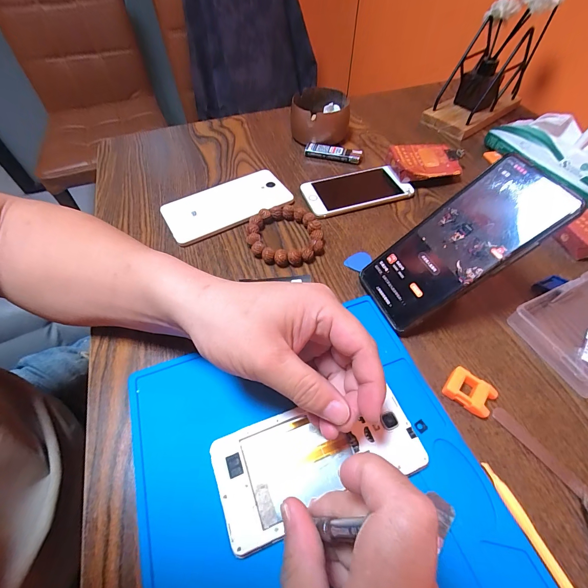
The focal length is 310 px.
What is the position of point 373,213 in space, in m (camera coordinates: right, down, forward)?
(0.098, -0.099, 0.381)

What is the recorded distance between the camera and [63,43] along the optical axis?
43.21 inches

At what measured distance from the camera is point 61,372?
0.477 meters

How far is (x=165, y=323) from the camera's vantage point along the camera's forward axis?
228mm

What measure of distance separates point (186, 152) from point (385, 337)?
401 millimetres

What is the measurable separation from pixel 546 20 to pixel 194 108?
33.99 inches

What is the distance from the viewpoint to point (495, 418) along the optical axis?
241 mm

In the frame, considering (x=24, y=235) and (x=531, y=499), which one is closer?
(x=531, y=499)

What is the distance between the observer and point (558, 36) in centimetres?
45.1

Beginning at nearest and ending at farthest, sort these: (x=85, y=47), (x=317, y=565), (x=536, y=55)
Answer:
(x=317, y=565) < (x=536, y=55) < (x=85, y=47)

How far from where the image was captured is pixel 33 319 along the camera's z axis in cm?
53.1

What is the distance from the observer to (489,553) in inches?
7.62

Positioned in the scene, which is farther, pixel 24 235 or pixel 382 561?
pixel 24 235

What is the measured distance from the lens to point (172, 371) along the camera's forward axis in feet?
0.861

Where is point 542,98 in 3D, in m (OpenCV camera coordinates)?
(0.442, -0.347, 0.551)

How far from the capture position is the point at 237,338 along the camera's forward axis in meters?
0.183

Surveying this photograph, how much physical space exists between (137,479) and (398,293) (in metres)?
0.254

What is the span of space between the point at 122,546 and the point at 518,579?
245 millimetres

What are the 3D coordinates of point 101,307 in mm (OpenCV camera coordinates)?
(-153, 11, 246)

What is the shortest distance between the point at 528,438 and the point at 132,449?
0.297m

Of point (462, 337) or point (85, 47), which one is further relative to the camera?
point (85, 47)

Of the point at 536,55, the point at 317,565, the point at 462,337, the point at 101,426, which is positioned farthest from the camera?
the point at 536,55

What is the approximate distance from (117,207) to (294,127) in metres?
0.277
